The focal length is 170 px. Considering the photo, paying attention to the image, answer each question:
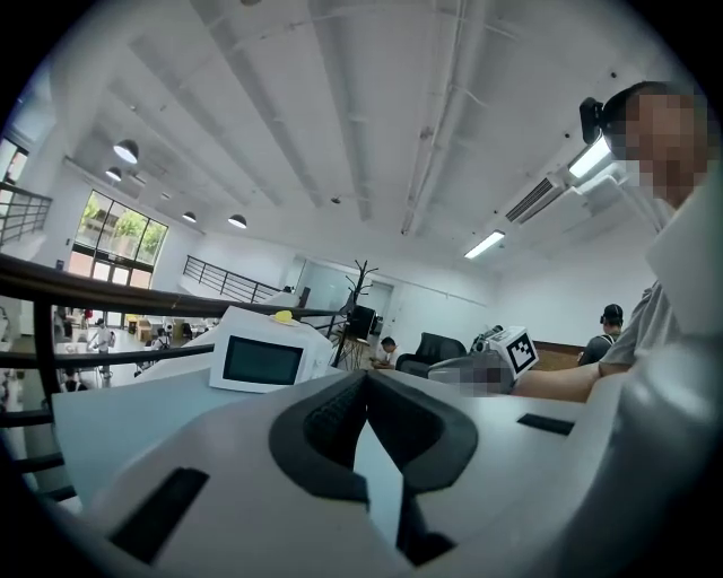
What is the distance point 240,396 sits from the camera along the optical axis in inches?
18.15

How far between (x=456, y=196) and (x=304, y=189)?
11.099 ft

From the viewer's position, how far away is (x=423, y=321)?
4.13 m

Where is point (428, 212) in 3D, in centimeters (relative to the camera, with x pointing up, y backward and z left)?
(158.6, -331.9, -138.1)

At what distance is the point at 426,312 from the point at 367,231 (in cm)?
262.6

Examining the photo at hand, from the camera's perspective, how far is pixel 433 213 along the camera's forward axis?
10.790 ft

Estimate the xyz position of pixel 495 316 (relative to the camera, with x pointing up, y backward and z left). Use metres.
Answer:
(-0.733, -3.691, -3.349)

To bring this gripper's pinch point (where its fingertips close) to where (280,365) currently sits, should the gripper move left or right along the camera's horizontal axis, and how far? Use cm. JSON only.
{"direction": "left", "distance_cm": 31.8}

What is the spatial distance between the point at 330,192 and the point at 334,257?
169.9 centimetres

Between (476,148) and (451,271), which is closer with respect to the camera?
(476,148)

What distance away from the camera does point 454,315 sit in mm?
4015

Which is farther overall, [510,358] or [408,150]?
[408,150]

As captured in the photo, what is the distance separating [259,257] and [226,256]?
1.47m

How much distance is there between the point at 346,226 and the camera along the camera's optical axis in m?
4.63

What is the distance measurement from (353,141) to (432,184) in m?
1.42

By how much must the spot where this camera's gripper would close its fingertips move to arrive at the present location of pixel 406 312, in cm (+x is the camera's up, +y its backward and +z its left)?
(-56.1, -410.6, -107.3)

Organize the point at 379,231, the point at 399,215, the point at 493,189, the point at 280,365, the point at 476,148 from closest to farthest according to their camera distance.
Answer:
the point at 280,365
the point at 476,148
the point at 493,189
the point at 399,215
the point at 379,231

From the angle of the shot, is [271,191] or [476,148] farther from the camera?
[271,191]

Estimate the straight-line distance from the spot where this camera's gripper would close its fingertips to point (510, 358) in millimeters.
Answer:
255

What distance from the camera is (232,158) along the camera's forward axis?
105.91 inches

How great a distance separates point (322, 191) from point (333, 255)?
1700mm

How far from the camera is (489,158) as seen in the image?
1587 mm

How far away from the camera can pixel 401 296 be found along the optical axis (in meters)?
4.29

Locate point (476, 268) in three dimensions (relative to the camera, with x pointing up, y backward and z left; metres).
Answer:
(0.523, -4.047, -2.987)

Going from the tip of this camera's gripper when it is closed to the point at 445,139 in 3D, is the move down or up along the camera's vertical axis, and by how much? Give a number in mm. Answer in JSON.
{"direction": "up", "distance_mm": 1806}

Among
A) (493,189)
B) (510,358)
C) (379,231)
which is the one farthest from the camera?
(379,231)

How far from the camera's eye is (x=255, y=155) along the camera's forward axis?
9.233 feet
